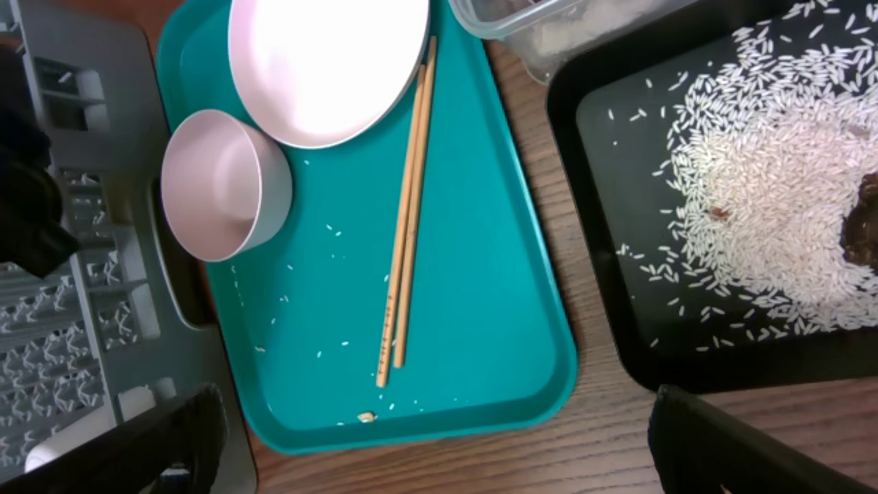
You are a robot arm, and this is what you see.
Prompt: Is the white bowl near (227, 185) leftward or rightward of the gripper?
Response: left

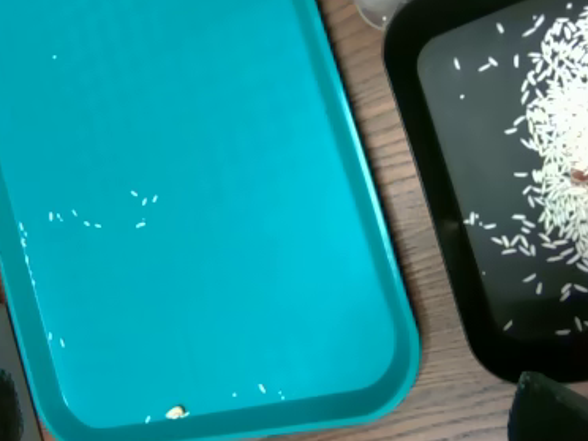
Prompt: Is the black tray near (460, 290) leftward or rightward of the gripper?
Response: right

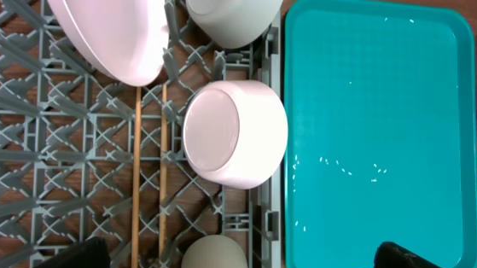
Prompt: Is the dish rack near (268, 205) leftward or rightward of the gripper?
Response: right

